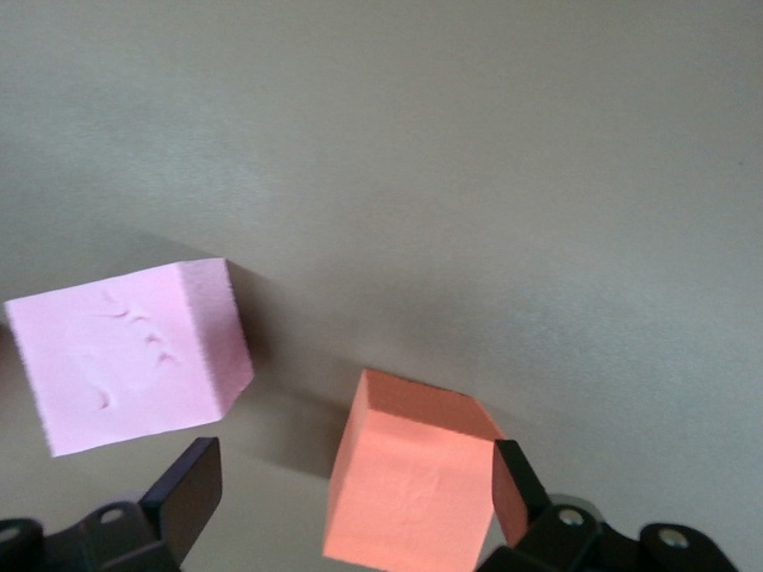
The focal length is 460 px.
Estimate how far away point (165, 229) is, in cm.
21.8
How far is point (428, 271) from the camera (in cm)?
22.8
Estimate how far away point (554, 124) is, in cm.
22.4
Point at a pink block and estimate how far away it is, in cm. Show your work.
Position in the image: (138, 354)
Edges: (115, 277), (151, 434)
Size in the image = √((151 − 115)² + (434 − 277)²) = 161 px
Real size ≈ 5.9 cm
Depth = focal length × real size ÷ size in the image = 460 × 5.9 ÷ 161 = 16.9 cm
